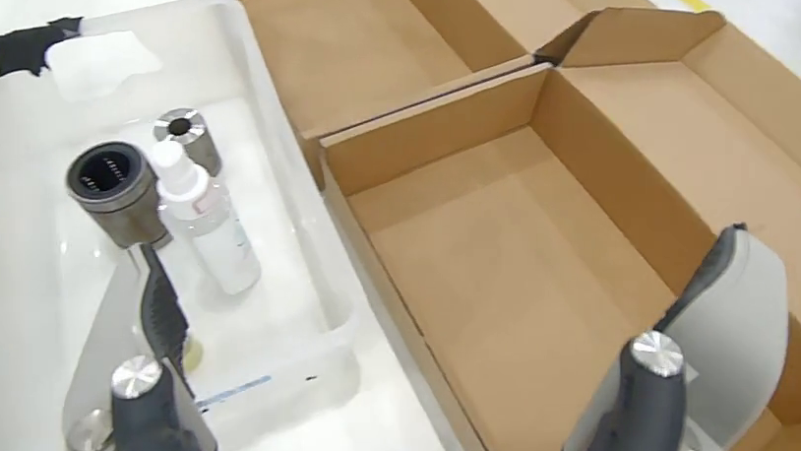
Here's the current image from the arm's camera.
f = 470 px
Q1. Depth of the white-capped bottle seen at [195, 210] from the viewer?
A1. approx. 0.253 metres

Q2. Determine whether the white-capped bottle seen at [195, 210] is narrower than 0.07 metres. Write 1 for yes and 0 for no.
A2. 1

